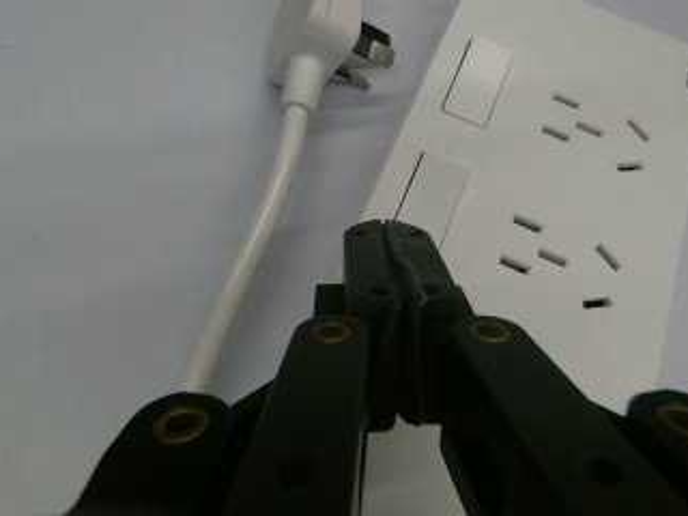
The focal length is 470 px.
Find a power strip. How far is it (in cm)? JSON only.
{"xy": [538, 170], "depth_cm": 13.1}
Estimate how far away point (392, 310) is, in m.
0.080
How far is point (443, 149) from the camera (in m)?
0.130
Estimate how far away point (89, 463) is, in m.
0.120
